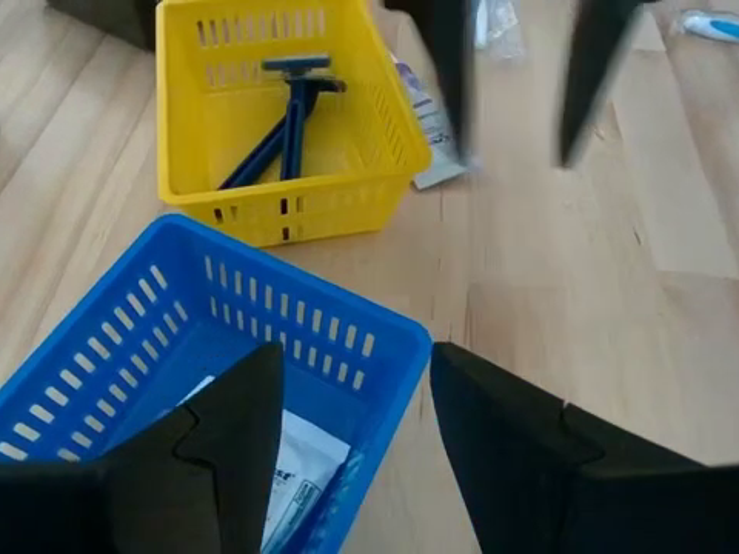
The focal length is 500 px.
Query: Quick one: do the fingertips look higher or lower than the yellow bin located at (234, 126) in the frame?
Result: Lower
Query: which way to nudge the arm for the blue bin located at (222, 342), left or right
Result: Left
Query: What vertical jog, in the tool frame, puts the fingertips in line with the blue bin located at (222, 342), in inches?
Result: Down 1.8 in
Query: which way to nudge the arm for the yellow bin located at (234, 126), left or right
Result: Left
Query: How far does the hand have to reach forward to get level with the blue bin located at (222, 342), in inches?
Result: 4.0 in
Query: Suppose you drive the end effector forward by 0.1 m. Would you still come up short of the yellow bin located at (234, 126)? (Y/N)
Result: Y
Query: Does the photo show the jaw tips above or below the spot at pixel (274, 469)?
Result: Above
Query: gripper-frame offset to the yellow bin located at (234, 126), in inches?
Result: Left 2.3 in / up 1.6 in / forward 8.4 in
